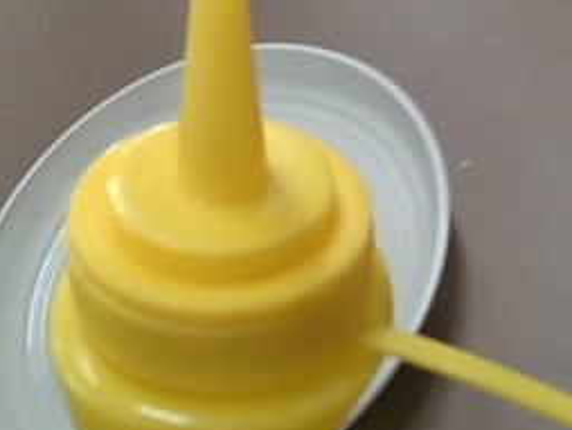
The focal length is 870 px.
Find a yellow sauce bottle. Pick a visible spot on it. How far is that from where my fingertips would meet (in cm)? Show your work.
Where the fingertips would meet: pixel (234, 424), depth: about 16.4 cm
Yellow sauce bottle: pixel (224, 289), depth: about 9.4 cm
Ahead = object depth - fingertip depth = 9.4 - 16.4 = -7.0 cm
Right of the fingertips: about 0.3 cm
Down from the fingertips: about -4.0 cm
Distance = sqrt(ahead^2 + right^2 + down^2) = sqrt((-7.0)^2 + 0.3^2 + (-4.0)^2) = 8.1 cm
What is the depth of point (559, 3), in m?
0.38
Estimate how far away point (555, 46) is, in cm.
36.2
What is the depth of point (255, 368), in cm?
9.6
